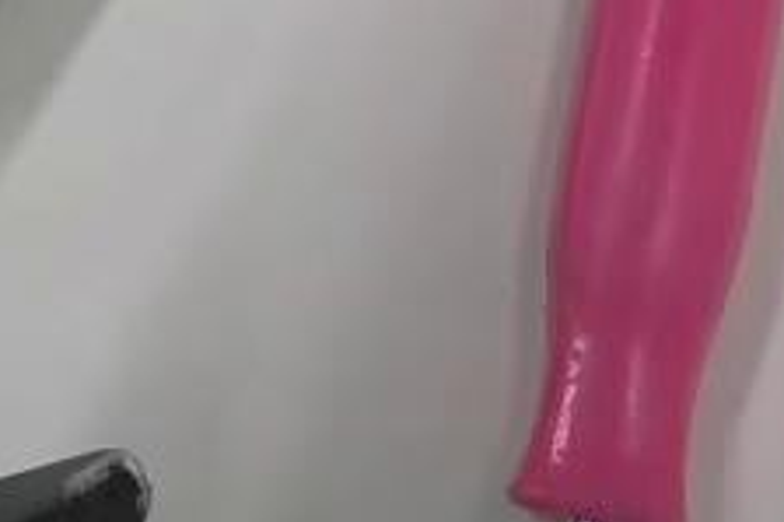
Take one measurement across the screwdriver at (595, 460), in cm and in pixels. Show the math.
Physical size ≈ 1.6 cm
Endpoints: (529, 448), (684, 476)
Size in pixels = √((684 - 529)² + (476 - 448)²) = 158 px
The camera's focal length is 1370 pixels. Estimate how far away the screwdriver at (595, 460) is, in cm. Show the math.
Distance = focal length × physical size / size in pixels = 1370 × 1.6 / 158 = 13.9 cm
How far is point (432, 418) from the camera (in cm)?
15.2
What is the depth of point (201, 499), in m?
0.152
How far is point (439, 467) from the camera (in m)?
0.151
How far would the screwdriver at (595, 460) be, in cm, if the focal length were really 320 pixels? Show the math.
Distance = focal length × physical size / size in pixels = 320 × 1.6 / 158 = 3.2 cm
